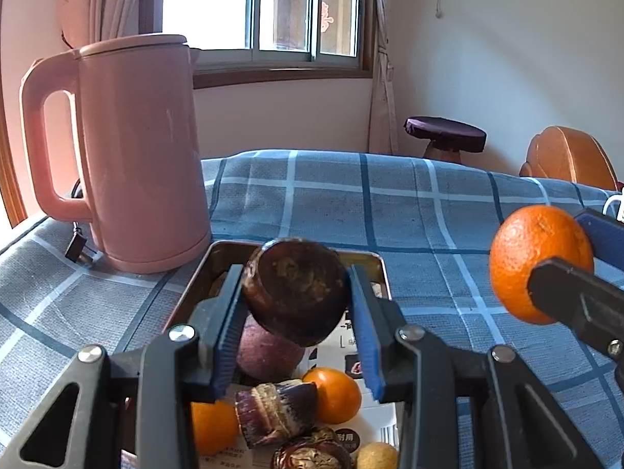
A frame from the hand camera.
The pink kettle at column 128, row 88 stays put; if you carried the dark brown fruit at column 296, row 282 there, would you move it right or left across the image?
Left.

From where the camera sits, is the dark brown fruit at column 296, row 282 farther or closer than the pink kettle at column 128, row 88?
Closer.

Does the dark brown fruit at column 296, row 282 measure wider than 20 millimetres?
Yes.

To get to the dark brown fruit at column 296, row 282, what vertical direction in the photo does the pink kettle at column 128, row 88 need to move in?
Down.

